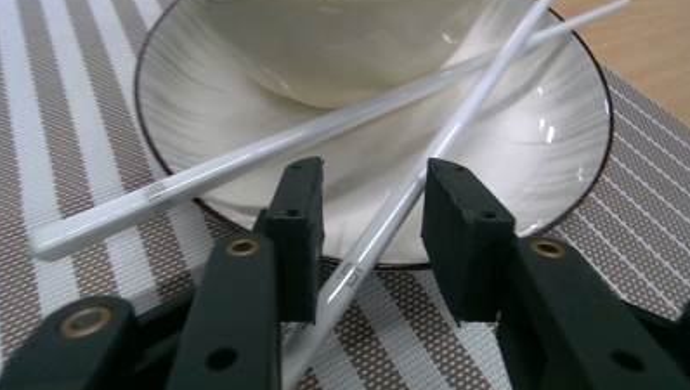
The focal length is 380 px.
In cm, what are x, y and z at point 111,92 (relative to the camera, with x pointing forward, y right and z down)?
(17.5, -10.8, -4.7)

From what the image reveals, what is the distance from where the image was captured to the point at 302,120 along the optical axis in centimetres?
16.0

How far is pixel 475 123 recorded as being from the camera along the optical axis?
166 millimetres

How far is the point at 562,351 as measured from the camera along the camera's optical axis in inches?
2.08

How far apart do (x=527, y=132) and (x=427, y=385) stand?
110 mm

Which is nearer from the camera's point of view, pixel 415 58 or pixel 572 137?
pixel 415 58

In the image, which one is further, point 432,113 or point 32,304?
point 432,113

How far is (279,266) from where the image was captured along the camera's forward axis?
0.255 ft

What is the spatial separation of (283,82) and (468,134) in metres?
0.083

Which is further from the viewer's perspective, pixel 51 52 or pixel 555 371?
pixel 51 52

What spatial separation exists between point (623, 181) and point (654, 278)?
0.145ft

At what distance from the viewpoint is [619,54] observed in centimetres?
20.9

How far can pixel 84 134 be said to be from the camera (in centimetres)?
16.0

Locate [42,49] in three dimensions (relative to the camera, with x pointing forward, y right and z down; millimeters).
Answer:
(188, -151, -73)

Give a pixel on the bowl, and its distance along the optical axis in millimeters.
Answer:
(356, 47), 109 millimeters

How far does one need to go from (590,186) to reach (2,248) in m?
0.198

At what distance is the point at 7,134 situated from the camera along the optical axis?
158 millimetres

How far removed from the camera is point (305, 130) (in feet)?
0.353
